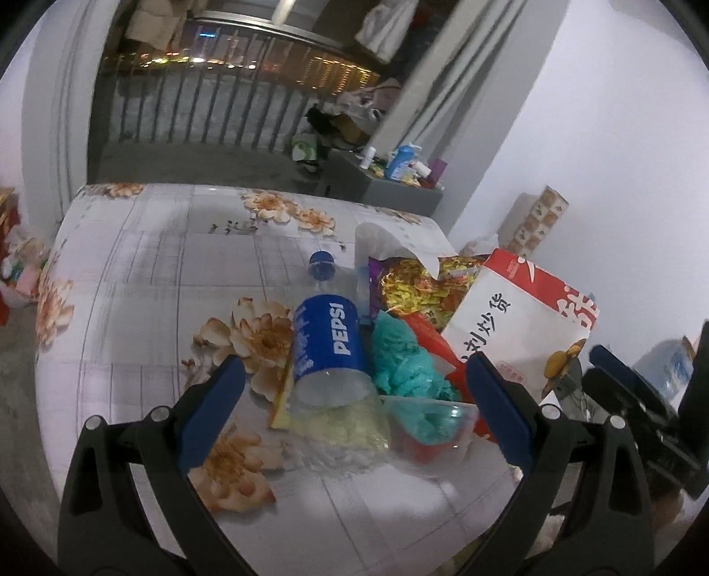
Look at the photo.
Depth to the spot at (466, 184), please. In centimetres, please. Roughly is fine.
around 138 cm
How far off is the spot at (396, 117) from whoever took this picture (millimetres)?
around 1244 mm
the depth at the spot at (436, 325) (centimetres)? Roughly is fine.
around 26 cm
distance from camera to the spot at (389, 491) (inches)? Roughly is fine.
around 8 in
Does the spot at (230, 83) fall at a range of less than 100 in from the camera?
yes
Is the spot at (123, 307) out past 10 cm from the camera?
yes
